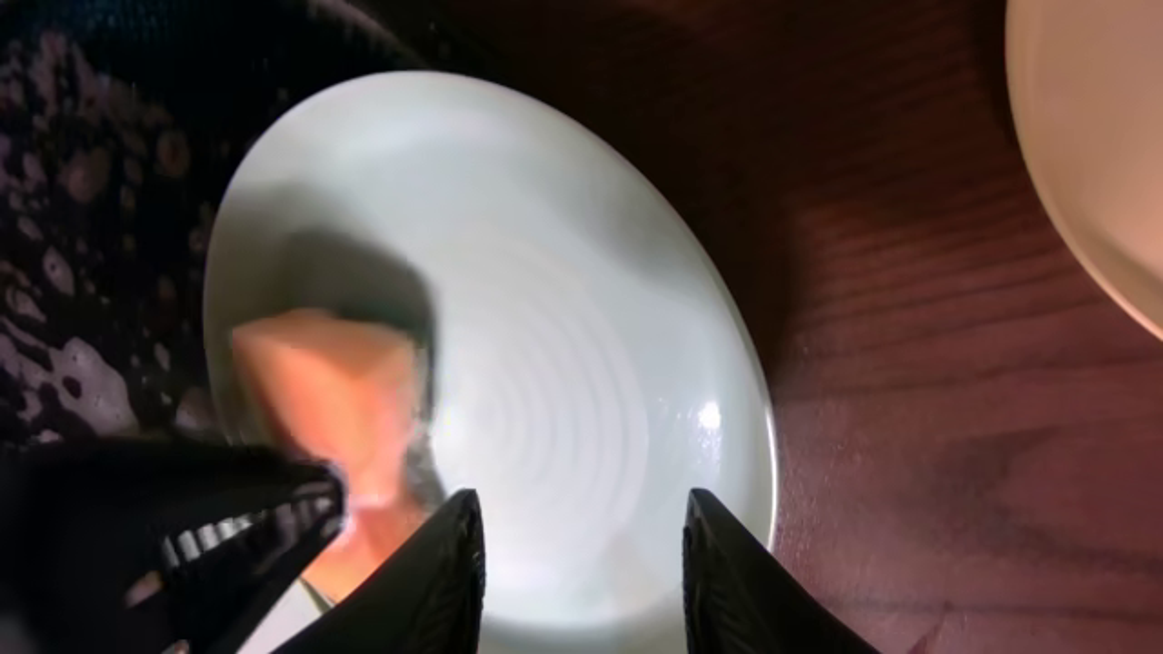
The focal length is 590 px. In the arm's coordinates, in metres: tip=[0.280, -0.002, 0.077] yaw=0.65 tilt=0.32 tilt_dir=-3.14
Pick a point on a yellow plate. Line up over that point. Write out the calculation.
Yellow plate: at (1100, 148)
Spot straight below the gripper: (644, 392)
Offset right in the picture ≈ 0.098 m
Offset up in the picture ≈ 0.065 m
Picture right, in the arm's axes = (cos(yaw), sin(yaw)) = (cos(0.65), sin(0.65)) = (0.796, 0.605)
Picture up, in the arm's axes = (-sin(yaw), cos(yaw)) = (-0.605, 0.796)
Move = offset right × picture right + offset up × picture up = 0.098 × (0.796, 0.605) + 0.065 × (-0.605, 0.796) = (0.039, 0.111) m
Target = tip + move = (0.280, -0.002) + (0.039, 0.111) = (0.319, 0.109) m
Distance to move = √(0.039² + 0.111²) = 0.118 m
Already lined up (within 0.02 m)? 0.118 ≥ 0.02, so no
